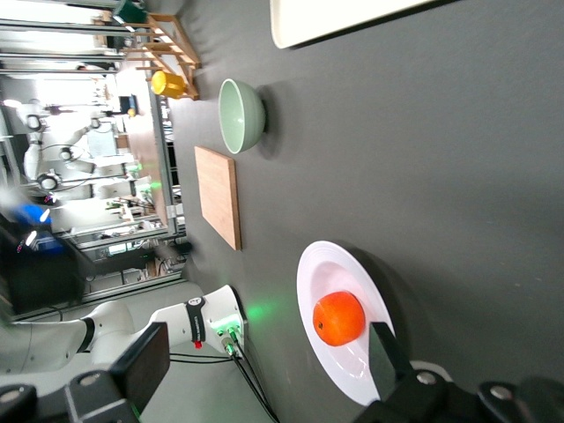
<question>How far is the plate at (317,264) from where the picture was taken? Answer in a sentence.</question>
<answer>The plate at (317,264) sits about 49.1 centimeters away.</answer>
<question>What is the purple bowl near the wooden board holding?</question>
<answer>Nothing visible; the bowl is pale green</answer>
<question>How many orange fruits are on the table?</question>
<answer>One</answer>
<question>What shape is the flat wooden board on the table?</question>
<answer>Rectangular</answer>
